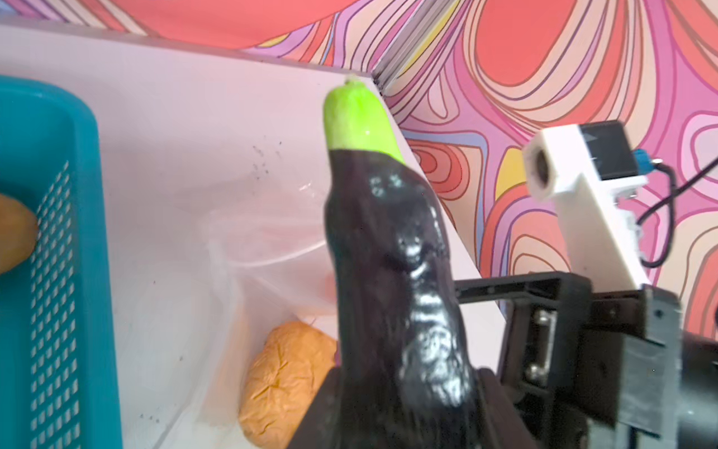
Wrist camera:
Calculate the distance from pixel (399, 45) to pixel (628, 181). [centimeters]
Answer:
64.9
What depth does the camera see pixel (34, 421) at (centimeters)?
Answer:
27.8
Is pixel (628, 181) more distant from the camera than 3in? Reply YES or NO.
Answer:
YES
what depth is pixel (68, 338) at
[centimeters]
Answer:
25.2
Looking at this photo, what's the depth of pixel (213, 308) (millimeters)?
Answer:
383
